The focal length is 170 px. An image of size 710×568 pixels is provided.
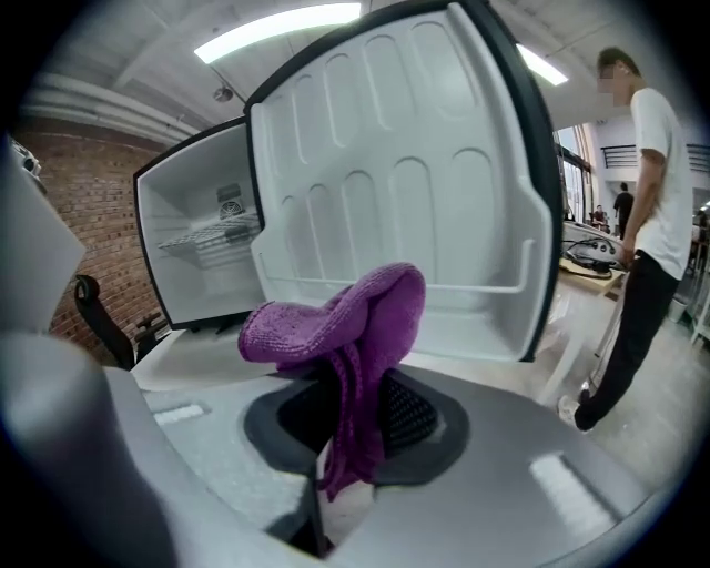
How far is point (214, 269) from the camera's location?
481 millimetres

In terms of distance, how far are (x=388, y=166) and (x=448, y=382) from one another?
0.570 feet

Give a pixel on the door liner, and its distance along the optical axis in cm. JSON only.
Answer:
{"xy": [401, 190], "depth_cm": 14.4}

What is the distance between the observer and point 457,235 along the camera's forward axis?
0.439ft

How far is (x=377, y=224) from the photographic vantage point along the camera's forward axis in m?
0.169

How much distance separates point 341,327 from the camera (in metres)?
0.081

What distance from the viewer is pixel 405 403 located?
70 mm

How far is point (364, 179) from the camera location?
0.157 m

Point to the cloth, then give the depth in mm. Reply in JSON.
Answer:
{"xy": [343, 317], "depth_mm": 81}

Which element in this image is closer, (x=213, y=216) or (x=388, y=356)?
(x=388, y=356)

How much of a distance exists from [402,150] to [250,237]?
1.764 feet

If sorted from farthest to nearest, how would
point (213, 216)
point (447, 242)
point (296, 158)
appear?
1. point (213, 216)
2. point (296, 158)
3. point (447, 242)

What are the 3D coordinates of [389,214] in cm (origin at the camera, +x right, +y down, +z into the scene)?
(3.0, -6.5, 15.9)

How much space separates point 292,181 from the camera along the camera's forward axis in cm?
20.4

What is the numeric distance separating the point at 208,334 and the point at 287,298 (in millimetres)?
252

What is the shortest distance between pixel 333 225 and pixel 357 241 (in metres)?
0.038

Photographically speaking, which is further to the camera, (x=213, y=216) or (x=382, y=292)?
(x=213, y=216)

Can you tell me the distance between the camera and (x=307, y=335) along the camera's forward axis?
78 mm

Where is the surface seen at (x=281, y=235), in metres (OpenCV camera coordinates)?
(-0.123, -0.070, 0.243)
